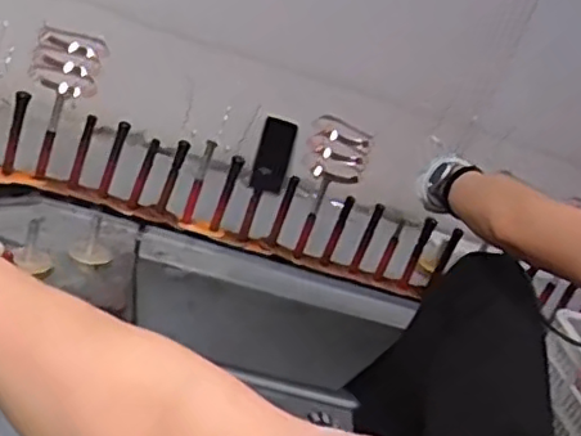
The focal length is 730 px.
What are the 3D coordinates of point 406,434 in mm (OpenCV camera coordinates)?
(164, 304, 1032)

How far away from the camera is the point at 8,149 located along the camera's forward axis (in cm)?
115.9

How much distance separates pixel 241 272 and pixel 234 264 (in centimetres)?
1.8

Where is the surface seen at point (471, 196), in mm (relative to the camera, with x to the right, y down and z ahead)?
(207, -25, 842)

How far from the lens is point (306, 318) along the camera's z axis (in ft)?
3.854

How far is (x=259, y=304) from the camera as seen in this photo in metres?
1.173

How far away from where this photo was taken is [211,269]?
46.01 inches

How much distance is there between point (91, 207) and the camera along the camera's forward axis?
3.879 feet

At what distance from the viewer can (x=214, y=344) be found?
1199mm

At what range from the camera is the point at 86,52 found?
1.088 meters

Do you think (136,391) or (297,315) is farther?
(297,315)

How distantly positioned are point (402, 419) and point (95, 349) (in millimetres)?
759

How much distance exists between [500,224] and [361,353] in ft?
1.500

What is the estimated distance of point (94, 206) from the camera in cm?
119.0

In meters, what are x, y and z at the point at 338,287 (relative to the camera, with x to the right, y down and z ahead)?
(0.081, 0.117, 1.228)

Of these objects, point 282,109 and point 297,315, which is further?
point 282,109

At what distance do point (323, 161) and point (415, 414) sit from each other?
1.345 feet

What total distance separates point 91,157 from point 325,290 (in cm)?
52.9

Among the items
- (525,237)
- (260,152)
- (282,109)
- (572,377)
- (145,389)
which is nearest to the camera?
(145,389)

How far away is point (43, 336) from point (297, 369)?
2.841 feet

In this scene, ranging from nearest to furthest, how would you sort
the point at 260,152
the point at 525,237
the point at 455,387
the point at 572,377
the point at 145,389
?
the point at 145,389
the point at 525,237
the point at 455,387
the point at 572,377
the point at 260,152

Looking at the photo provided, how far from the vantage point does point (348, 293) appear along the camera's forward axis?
122.0 cm

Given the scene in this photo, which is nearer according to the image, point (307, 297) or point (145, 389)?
point (145, 389)
